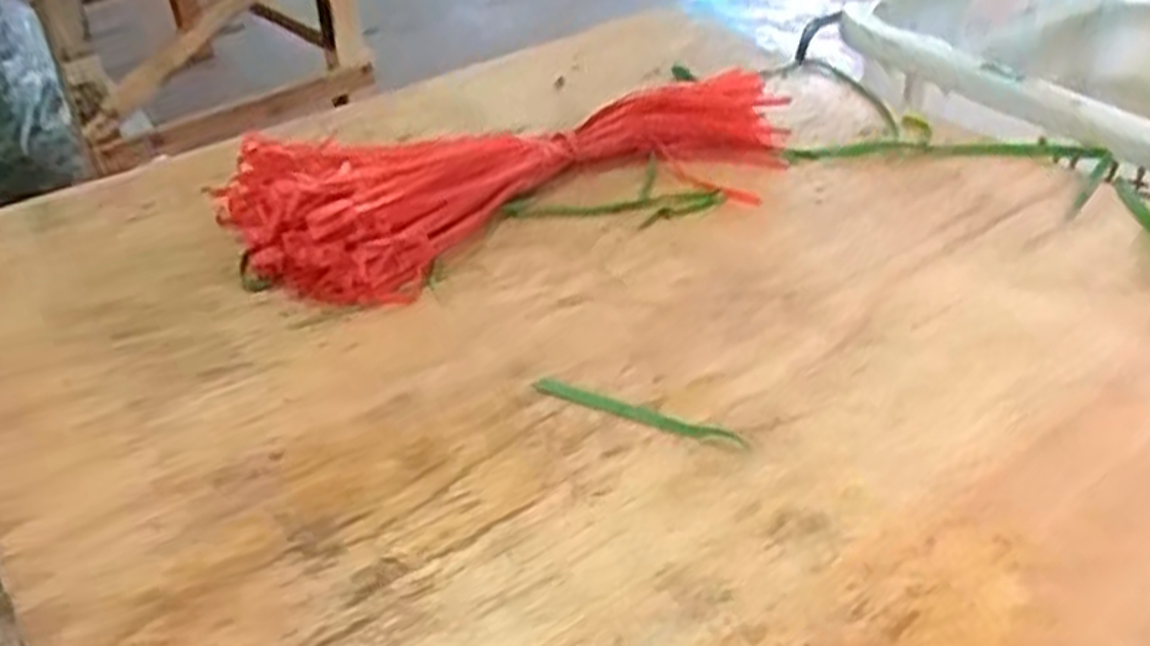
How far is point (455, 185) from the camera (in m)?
0.561
